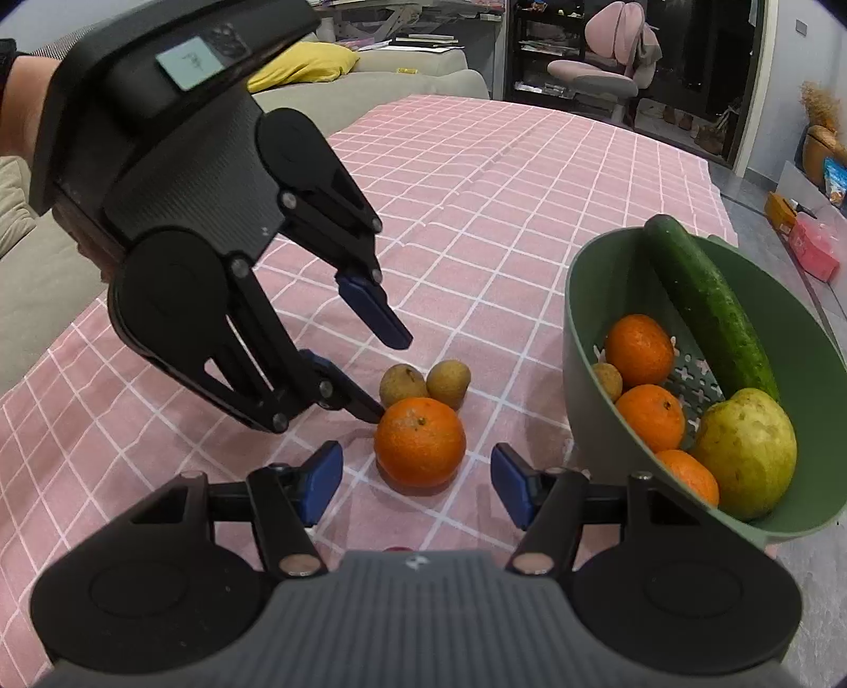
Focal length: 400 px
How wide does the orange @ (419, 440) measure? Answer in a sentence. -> It's about 4.1 centimeters across.
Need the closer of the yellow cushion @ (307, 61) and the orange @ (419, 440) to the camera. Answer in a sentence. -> The orange is in front.
